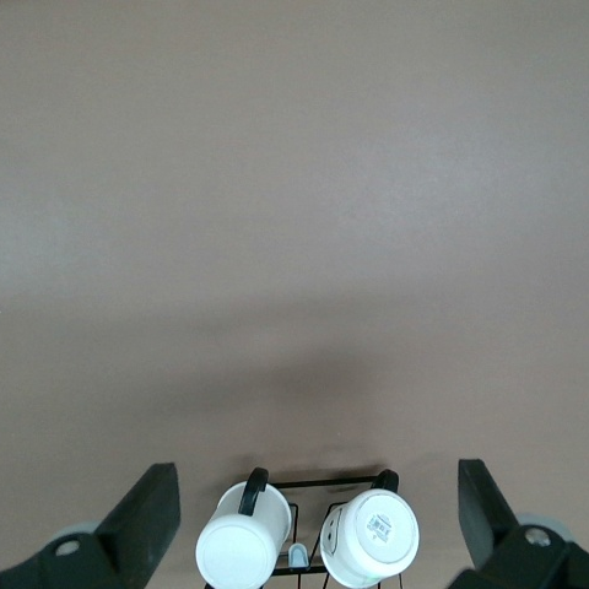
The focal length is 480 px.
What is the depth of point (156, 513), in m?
0.13
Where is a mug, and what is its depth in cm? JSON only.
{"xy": [369, 533], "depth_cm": 50.3}
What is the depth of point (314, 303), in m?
0.62
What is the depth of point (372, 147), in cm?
59.5
